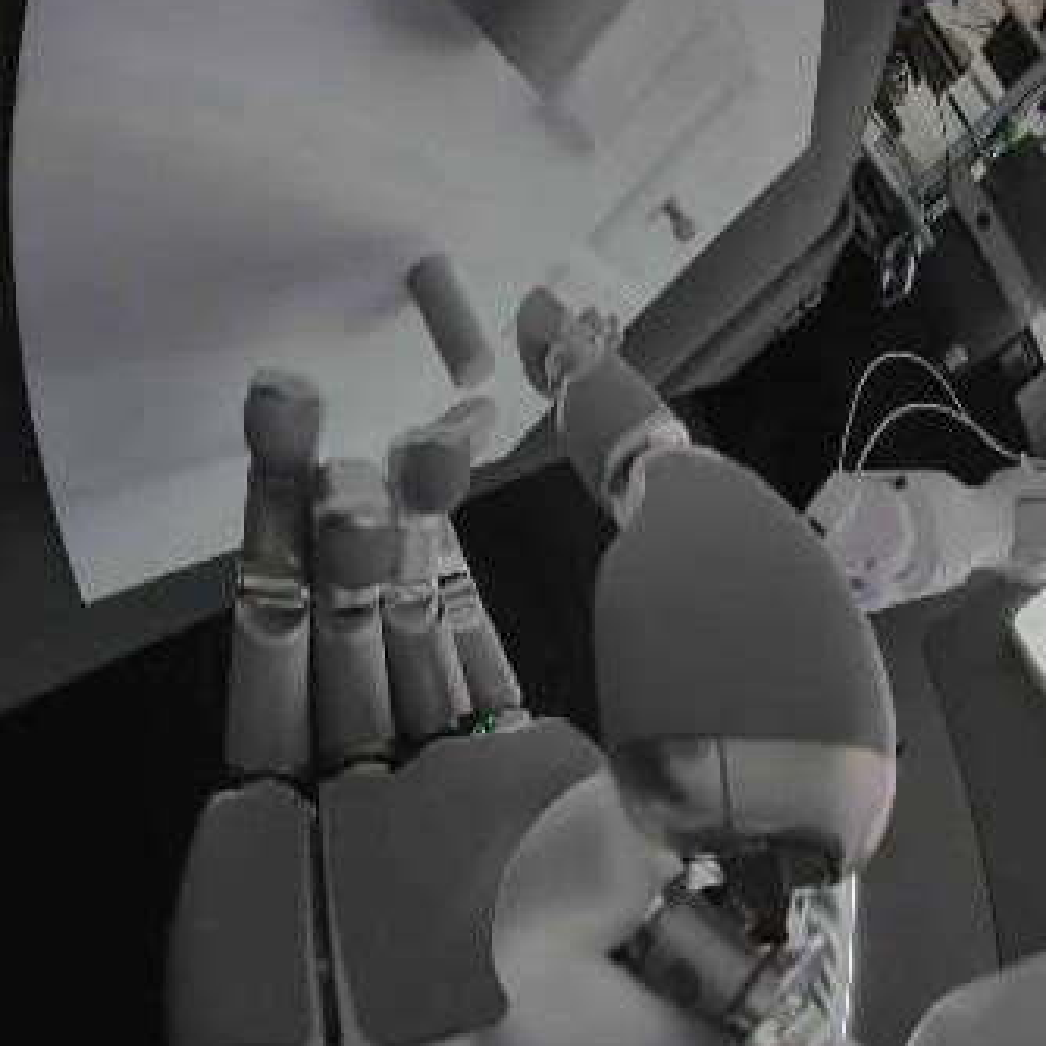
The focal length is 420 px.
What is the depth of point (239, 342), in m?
0.106
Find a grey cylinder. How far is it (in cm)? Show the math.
Position in the image: (436, 292)
Opposite edges: (423, 262), (480, 380)
Span in the image = sqrt((480 - 423)^2 + (380 - 262)^2) = 131 px
Physical span ≈ 4.1 cm
Depth = focal length * physical span / span in the image = 420 * 4.1 / 131 = 13.1 cm
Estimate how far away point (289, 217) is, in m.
0.088
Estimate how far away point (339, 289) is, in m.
0.121
